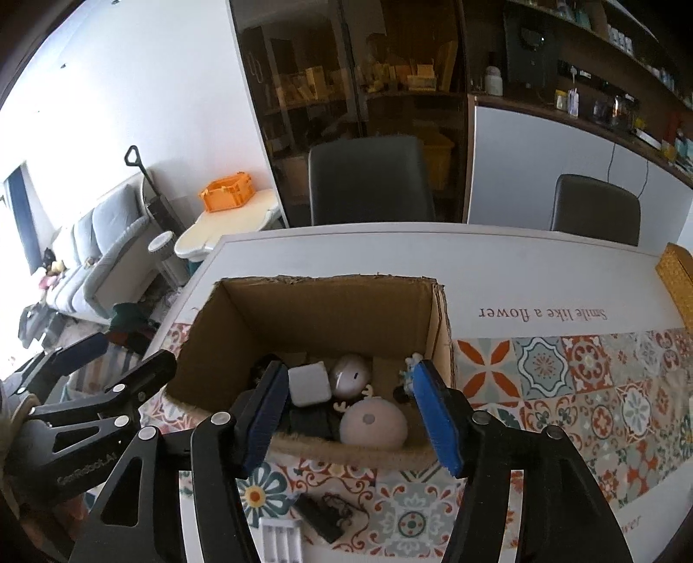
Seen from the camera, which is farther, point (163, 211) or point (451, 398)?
point (163, 211)

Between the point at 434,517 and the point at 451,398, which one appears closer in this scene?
the point at 451,398

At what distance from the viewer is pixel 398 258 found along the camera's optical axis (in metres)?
0.494

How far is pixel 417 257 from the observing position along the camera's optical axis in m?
0.490

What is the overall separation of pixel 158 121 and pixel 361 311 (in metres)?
1.980

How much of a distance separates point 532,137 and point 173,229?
2107 millimetres

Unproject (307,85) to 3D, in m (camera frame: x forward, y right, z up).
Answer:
(0.840, -0.178, 0.882)

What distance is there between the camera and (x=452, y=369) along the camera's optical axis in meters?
0.169

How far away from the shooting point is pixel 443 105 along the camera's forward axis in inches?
33.41

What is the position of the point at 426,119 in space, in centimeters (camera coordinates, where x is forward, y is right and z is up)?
(92.3, 32.5, 76.3)

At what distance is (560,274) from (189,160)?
6.519 feet

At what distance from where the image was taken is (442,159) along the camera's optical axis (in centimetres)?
99.2

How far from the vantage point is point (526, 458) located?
62mm

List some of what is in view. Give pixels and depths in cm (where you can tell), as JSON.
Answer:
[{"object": "open cardboard box", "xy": [325, 312], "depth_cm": 28.4}, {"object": "yellow woven box", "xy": [680, 277]}, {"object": "white charger cube", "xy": [309, 383], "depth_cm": 28.0}, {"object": "white battery holder", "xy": [282, 541]}]

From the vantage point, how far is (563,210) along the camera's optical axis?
46.8 cm

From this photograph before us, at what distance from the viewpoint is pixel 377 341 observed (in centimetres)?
31.0

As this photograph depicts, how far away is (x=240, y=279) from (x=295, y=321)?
0.261 feet

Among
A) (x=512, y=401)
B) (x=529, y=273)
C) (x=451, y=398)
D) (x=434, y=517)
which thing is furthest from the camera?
(x=529, y=273)
